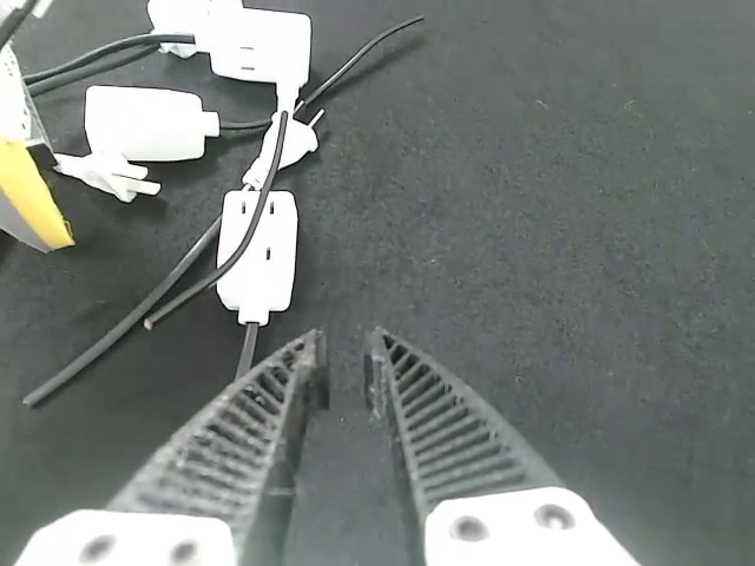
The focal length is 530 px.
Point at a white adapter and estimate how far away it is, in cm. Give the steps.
Pixel: (145, 124)
Edge pixels: (150, 161), (153, 89)
Size in pixels = sqrt((153 - 150)^2 + (161 - 89)^2) = 72 px
True size ≈ 3.3 cm
Distance = focal length * true size / size in pixels = 530 * 3.3 / 72 = 24.3 cm
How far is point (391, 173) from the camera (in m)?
0.26
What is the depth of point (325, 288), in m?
0.23
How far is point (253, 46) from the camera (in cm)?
26.3
